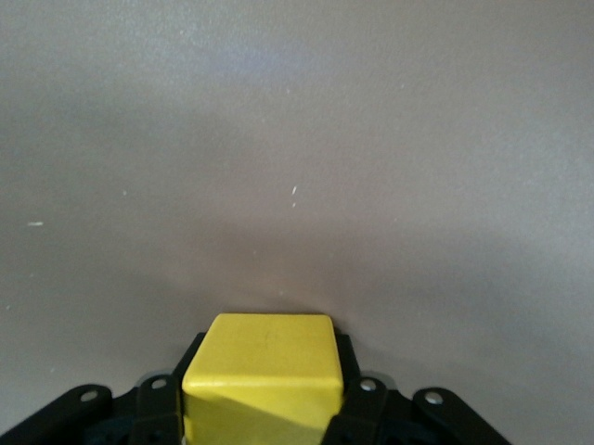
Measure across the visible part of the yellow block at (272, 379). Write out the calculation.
Physical size ≈ 4.9 cm
Endpoints: (183, 379), (342, 379)
Apparent size = 342 - 183 = 159 px
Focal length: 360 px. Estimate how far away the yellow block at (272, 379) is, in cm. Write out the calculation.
Distance = focal length * physical size / apparent size = 360 * 4.9 / 159 = 11.1 cm
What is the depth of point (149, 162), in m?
0.145
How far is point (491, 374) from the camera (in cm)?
15.6
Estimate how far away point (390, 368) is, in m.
0.157
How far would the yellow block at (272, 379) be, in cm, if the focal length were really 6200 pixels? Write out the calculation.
Distance = focal length * physical size / apparent size = 6200 * 4.9 / 159 = 191.1 cm
